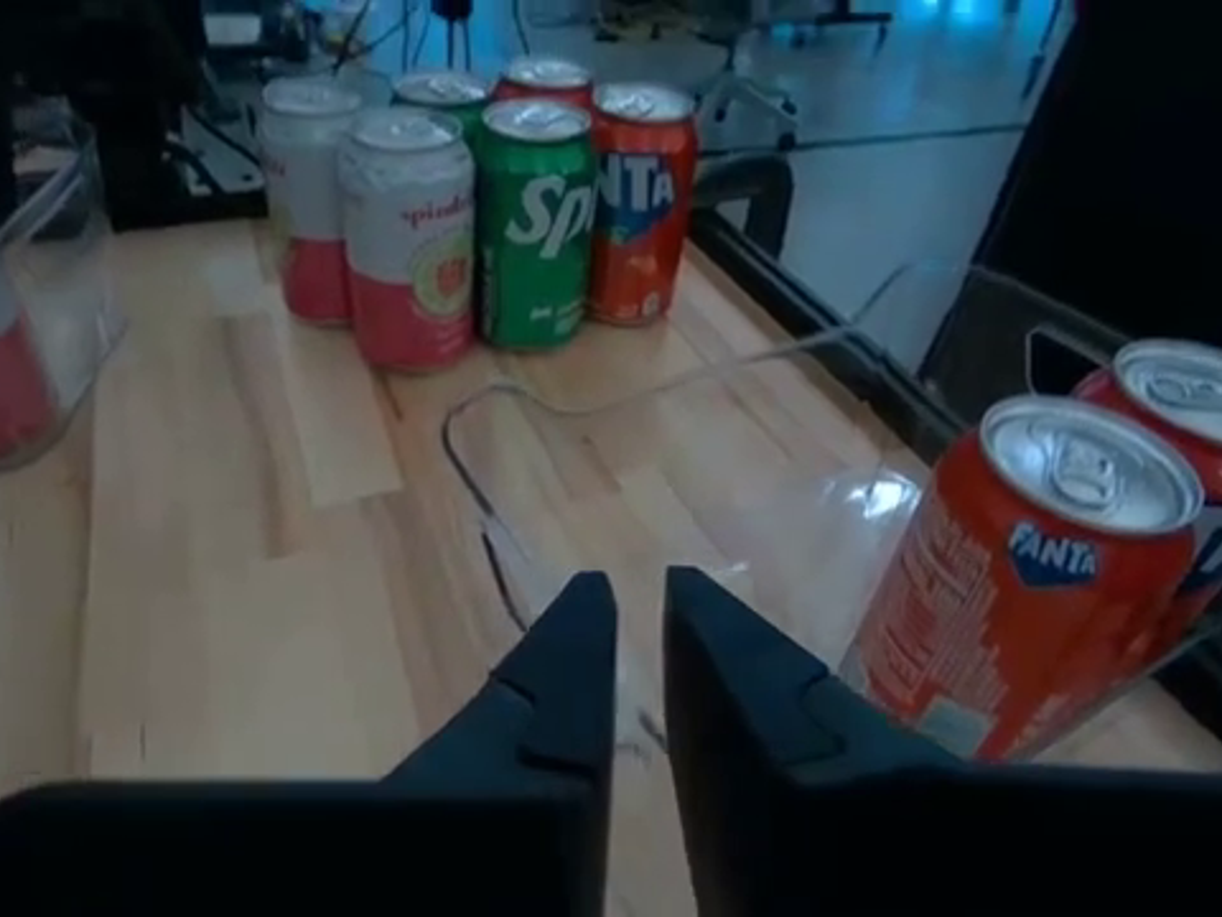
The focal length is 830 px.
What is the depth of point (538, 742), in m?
0.062
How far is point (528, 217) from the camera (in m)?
0.409
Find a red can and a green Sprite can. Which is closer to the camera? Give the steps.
Red can: at (1042, 559), depth ≈ 20.9 cm
Green Sprite can: at (538, 156), depth ≈ 39.5 cm
Compare the depths: 20.9 < 39.5
Closer: red can
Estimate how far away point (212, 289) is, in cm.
50.9
